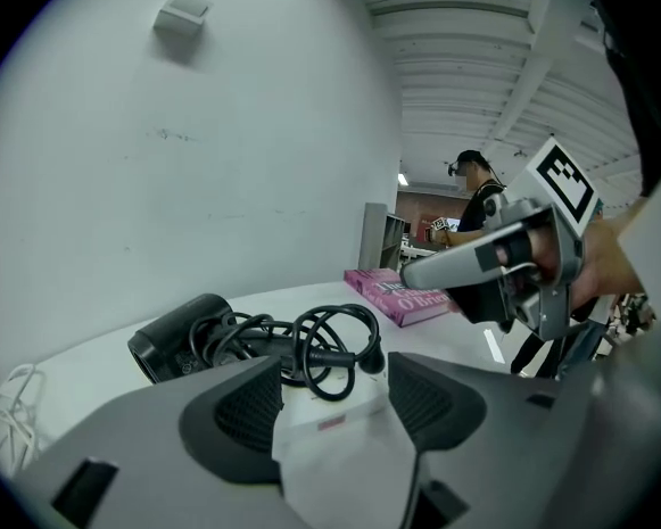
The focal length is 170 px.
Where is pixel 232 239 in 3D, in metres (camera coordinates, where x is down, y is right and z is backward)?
(-0.057, -0.217, -0.352)

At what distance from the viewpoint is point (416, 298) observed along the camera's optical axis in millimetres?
336

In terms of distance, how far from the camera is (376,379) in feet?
0.463

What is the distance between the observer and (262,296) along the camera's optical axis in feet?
1.158

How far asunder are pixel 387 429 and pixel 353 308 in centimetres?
11.2

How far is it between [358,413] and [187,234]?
37.2 cm

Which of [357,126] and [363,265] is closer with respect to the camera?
[357,126]

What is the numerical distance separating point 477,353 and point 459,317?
0.126 meters

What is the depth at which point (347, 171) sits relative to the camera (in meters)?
0.741

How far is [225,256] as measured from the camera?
0.344 metres

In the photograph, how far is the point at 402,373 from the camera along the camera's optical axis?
0.239 ft

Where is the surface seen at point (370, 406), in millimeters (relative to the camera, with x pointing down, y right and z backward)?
(123, 35, -119)

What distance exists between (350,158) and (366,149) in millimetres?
236

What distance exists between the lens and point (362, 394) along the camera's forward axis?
12.6 centimetres

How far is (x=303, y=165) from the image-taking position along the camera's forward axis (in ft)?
1.622

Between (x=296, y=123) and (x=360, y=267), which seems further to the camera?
(x=360, y=267)

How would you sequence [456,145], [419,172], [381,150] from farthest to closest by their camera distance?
[419,172] > [456,145] > [381,150]

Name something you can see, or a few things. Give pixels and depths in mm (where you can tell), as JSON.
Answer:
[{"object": "plug", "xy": [369, 357]}, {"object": "strip", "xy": [344, 408], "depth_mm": 112}, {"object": "dryer", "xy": [176, 337], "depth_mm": 118}]
